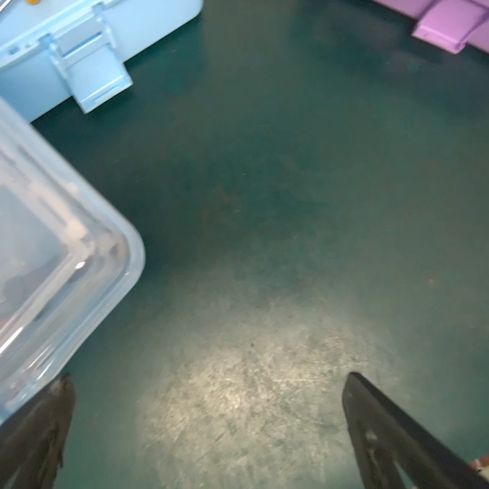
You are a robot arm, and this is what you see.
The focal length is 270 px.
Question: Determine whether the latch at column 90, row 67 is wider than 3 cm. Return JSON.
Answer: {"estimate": true}

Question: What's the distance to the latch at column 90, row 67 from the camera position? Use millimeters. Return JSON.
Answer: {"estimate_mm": 211}

